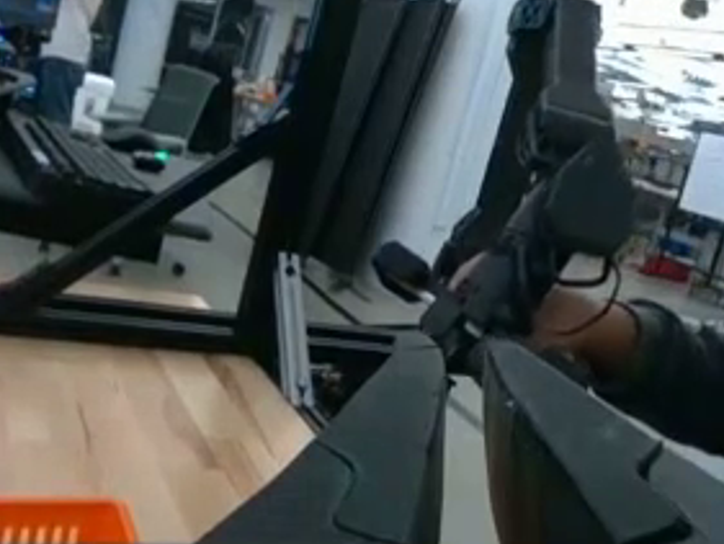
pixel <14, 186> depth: 815 mm.
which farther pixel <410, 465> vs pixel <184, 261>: Pixel <184, 261>.
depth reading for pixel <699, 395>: 554 mm.
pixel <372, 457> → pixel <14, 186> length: 820 mm.
